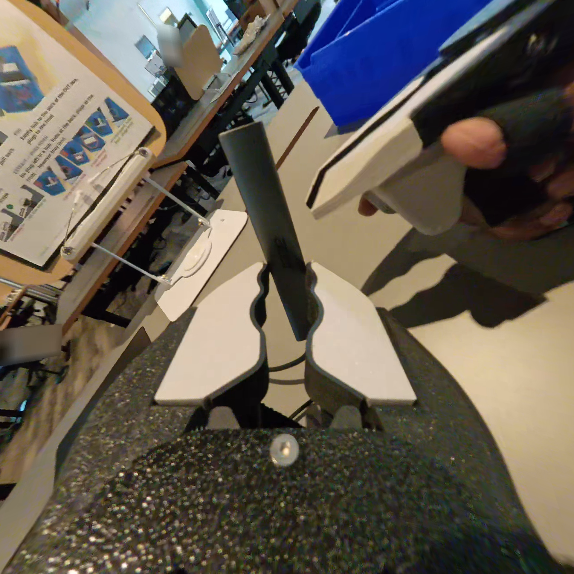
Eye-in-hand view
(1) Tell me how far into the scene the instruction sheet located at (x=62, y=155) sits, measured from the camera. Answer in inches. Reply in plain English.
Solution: Somewhere near 13.8 inches.
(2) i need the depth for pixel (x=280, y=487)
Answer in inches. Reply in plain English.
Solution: Roughly 1.8 inches.
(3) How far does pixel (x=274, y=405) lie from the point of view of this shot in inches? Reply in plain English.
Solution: The camera is 8.5 inches from pixel (x=274, y=405).
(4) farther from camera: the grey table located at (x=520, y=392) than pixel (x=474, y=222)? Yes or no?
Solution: No.
